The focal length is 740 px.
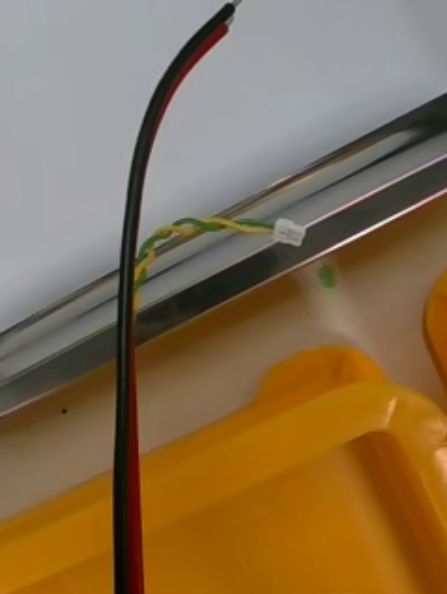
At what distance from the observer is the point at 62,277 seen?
0.27 m

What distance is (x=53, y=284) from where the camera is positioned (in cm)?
26.7

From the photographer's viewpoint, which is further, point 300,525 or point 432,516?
point 300,525

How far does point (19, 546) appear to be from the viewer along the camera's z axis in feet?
0.72

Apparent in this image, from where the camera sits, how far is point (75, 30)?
0.25 metres

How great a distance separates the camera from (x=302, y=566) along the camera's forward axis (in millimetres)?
297

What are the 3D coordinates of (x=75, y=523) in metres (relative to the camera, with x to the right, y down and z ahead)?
(-0.045, 0.069, 0.218)

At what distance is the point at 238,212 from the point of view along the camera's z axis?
0.26 m

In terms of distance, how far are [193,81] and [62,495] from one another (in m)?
0.17

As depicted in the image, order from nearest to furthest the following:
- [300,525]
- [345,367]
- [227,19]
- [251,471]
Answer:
[251,471], [227,19], [345,367], [300,525]

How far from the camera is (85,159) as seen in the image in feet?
0.85

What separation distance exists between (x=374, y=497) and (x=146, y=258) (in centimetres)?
13.0

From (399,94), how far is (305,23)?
39 millimetres

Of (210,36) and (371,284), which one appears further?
(371,284)

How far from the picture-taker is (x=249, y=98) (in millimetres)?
256

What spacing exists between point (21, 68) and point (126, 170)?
50mm

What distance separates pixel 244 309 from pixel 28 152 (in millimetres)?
96

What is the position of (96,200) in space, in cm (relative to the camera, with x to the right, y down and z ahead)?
(-4.6, -3.4, 26.1)

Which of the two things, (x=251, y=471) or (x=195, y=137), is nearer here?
(x=251, y=471)

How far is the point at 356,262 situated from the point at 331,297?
0.01 metres

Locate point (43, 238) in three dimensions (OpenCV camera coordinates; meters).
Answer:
(-0.065, -0.021, 0.263)

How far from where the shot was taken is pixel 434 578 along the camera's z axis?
0.964ft

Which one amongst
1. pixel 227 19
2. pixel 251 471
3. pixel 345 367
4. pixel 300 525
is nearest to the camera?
pixel 251 471
